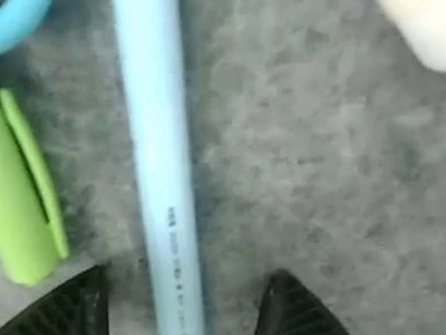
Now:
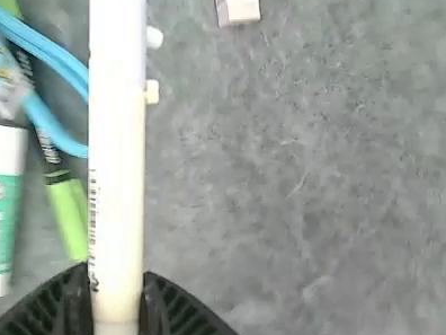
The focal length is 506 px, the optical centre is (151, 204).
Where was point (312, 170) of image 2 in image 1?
out of view
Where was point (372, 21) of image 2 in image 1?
out of view
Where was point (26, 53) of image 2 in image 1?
out of view
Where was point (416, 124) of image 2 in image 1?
out of view
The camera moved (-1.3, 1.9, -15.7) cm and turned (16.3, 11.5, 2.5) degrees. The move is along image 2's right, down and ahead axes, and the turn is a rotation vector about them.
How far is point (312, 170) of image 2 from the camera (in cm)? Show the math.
In image 1: out of view, so can't triangulate
Depth by eye ≈ 27.8 cm
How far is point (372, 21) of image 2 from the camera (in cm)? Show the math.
In image 1: out of view, so can't triangulate
Depth by eye ≈ 27.0 cm
